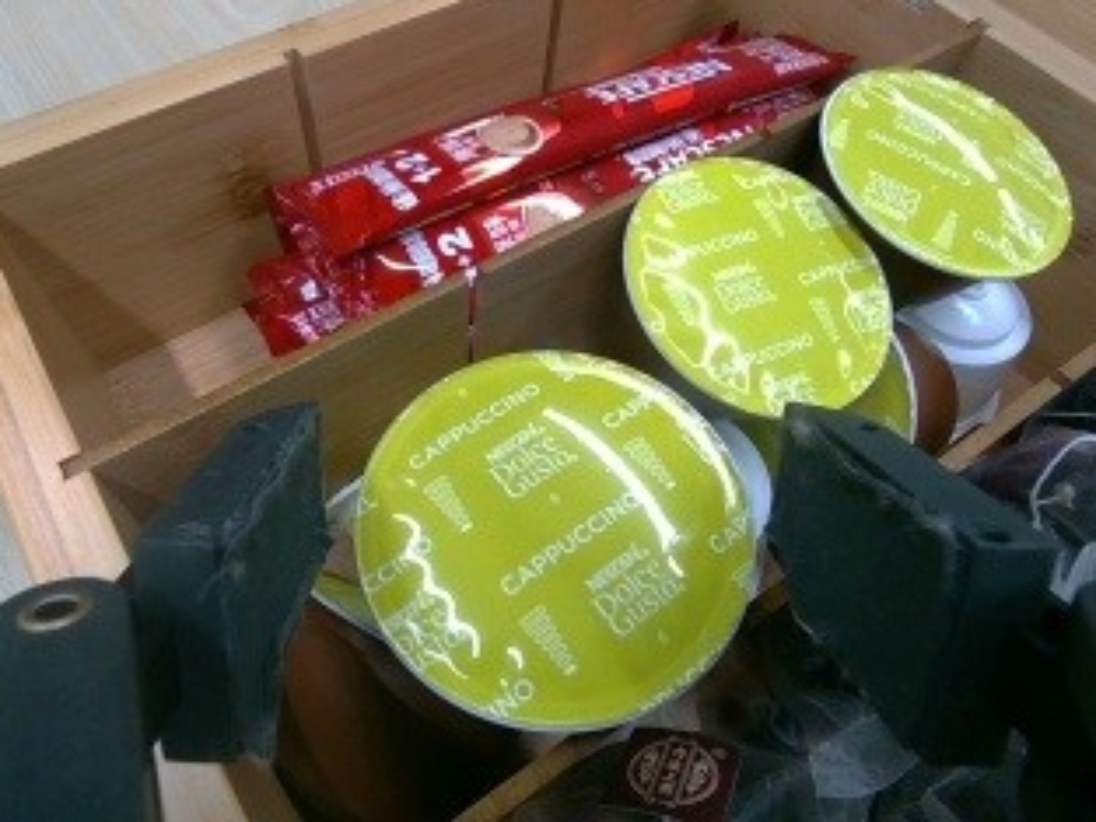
[request] Width of the yellow-lidded Dolce Gusto cappuccino capsule at x=551, y=529 please. In m, please. Reply in plain English.
[reply] About 0.046 m.
